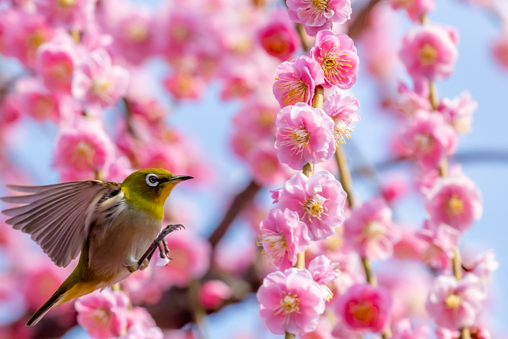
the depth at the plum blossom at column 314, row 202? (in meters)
Roughly 0.370 meters from the viewpoint.
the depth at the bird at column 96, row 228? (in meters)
Roughly 0.445 meters from the viewpoint.
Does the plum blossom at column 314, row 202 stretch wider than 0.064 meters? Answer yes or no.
no
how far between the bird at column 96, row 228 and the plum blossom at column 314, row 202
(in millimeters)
The distance is about 126 millimeters.
